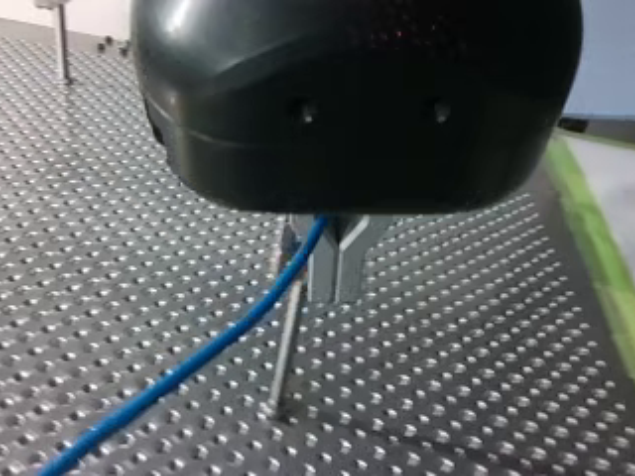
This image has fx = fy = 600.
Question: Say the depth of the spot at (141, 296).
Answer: 41.5 centimeters

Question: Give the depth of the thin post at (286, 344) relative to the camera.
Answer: 32.6 centimeters

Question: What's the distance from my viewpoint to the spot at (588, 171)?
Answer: 73.3 centimeters

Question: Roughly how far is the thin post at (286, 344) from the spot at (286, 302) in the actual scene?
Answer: 11.2 centimeters

